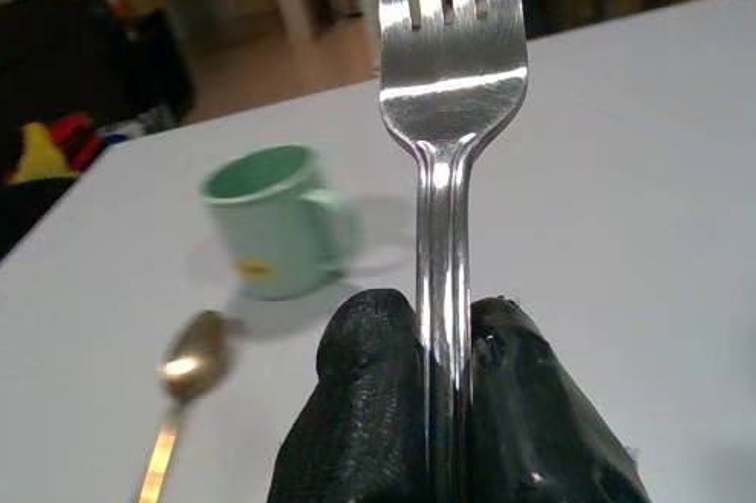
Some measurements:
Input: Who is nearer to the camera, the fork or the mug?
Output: the fork
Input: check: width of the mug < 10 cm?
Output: yes
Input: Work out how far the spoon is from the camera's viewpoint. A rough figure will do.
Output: 36 cm
